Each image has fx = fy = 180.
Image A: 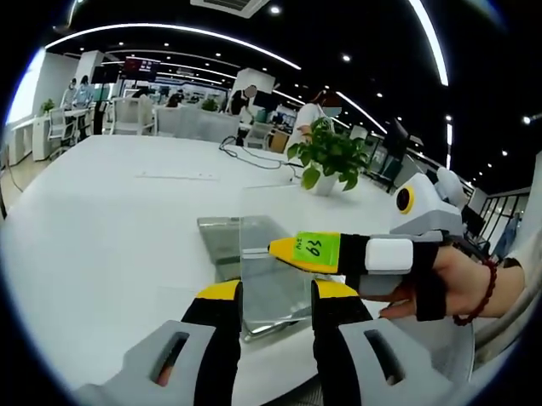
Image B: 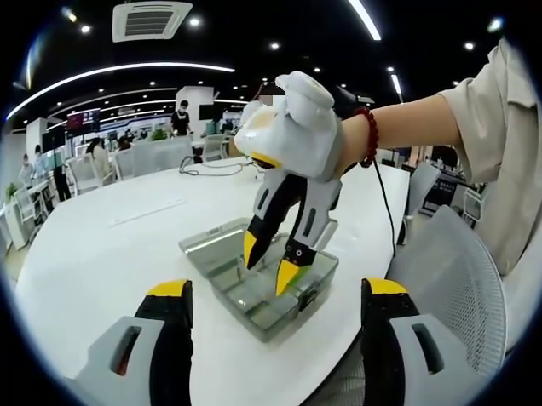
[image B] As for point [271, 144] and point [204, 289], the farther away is point [204, 289].
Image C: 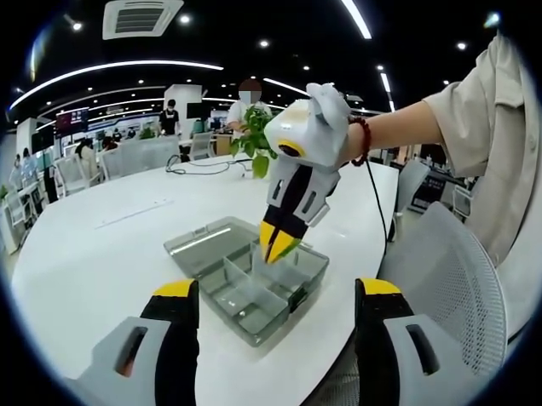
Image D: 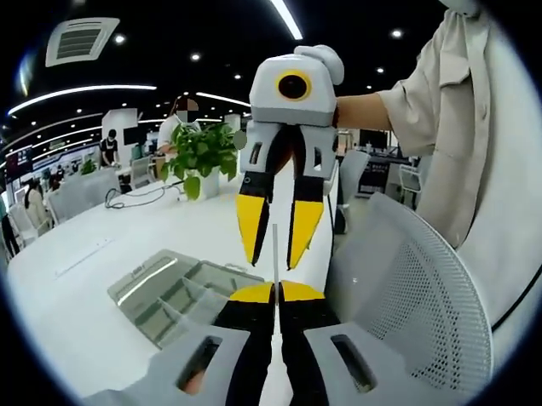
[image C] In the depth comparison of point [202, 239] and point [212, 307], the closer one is point [212, 307].
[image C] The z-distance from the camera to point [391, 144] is 19cm.
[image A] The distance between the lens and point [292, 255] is 11cm.
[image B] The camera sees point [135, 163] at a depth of 88cm.
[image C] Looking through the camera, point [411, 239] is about 25cm away.
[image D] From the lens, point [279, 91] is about 13cm away.
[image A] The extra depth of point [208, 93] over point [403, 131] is 336cm.
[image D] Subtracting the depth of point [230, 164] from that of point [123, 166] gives 230cm.
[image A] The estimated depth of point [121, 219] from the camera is 27cm.
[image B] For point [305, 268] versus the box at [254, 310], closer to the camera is point [305, 268].
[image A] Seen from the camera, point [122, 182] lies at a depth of 37cm.
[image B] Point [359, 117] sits 15cm from the camera.
